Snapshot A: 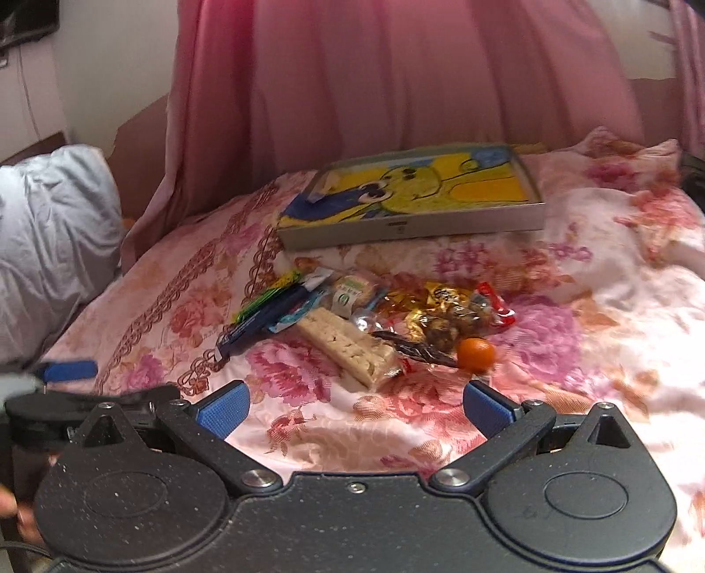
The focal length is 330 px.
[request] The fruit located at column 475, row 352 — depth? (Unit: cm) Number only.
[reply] 29.5
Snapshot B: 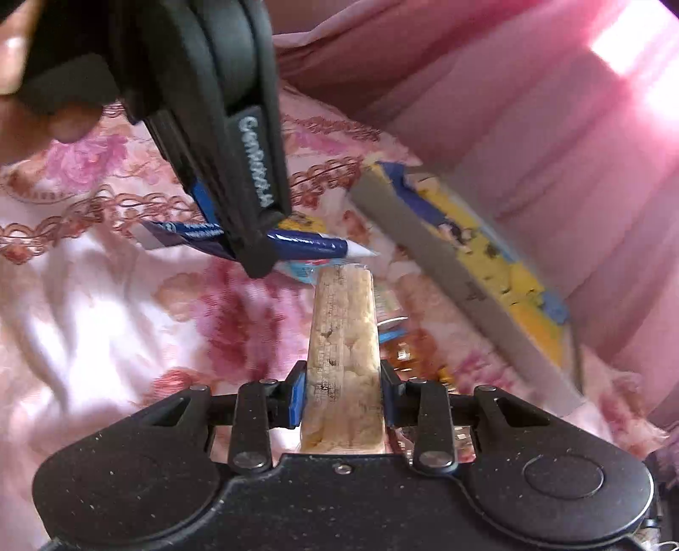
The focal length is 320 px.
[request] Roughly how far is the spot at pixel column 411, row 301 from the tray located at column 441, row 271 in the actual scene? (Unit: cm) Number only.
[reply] 4.3
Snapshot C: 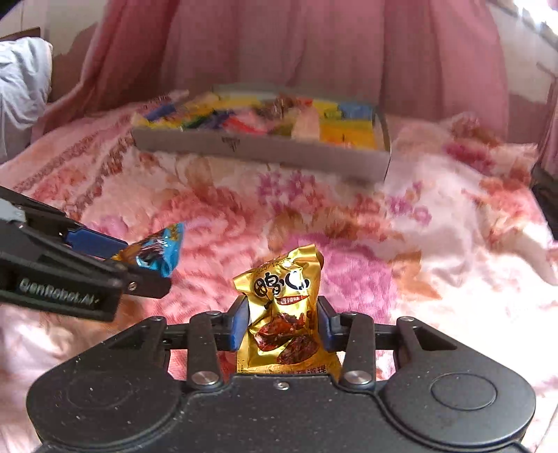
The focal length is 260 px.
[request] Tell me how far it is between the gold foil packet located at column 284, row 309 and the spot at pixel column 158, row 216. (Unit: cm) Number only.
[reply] 21.2
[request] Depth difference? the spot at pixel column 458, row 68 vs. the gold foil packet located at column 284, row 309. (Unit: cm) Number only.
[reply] 18.6
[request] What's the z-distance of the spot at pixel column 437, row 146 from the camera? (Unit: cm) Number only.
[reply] 35.9
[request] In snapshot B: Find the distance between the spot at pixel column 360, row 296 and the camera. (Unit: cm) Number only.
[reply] 16.0
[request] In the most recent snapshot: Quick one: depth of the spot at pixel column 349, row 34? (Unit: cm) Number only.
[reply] 45.3
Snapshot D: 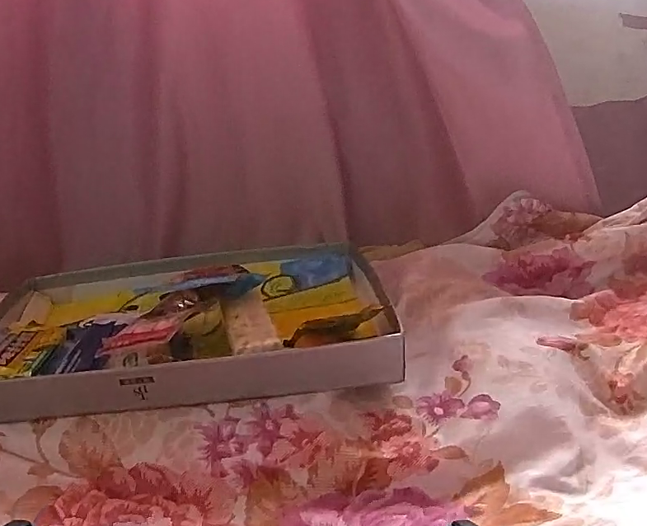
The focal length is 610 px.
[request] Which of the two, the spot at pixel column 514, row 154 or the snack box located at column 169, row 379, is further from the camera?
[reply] spot at pixel column 514, row 154
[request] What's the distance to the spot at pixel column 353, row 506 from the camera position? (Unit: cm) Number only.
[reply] 36.6
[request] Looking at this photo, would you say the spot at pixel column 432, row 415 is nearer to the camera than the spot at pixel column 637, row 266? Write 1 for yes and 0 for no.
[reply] 1
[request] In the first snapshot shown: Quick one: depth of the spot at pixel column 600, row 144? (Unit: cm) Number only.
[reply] 40.3
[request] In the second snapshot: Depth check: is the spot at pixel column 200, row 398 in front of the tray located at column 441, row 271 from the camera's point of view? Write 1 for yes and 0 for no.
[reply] 1
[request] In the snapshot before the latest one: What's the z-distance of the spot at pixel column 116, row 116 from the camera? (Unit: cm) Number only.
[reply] 49.1
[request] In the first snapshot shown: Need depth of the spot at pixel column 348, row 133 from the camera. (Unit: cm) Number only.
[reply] 72.5
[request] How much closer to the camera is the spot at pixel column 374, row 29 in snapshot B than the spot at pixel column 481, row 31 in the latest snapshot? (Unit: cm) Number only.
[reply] 16.7
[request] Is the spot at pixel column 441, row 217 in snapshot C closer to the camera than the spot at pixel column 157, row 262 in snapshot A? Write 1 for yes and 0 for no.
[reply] 1
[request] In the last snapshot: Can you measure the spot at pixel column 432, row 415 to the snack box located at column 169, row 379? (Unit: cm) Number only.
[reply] 18.2
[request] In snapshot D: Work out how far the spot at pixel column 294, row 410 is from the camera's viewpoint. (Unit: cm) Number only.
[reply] 40.4
